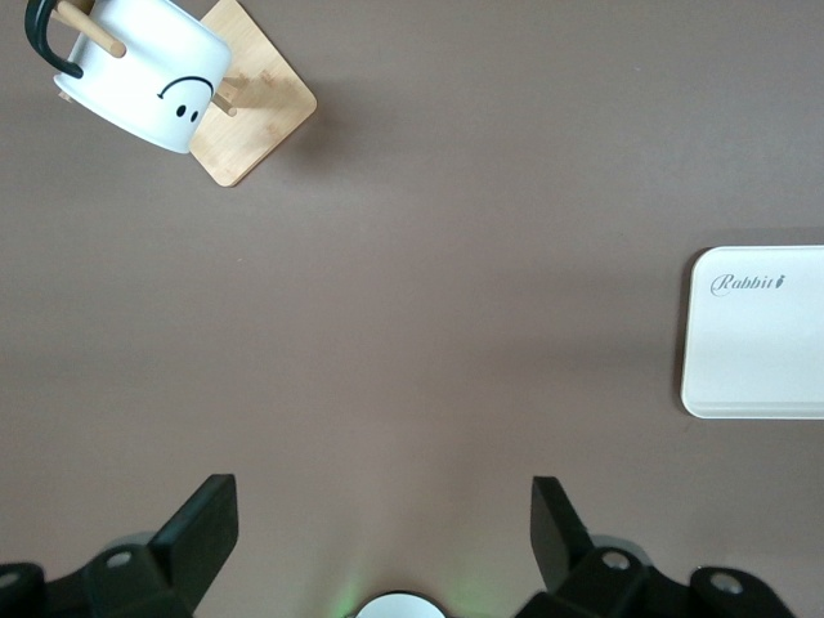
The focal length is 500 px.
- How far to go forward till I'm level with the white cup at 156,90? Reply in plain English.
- 19.5 centimeters from the fingertips.
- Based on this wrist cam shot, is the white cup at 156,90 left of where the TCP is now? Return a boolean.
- True
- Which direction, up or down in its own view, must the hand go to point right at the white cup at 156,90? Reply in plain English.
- Go up.
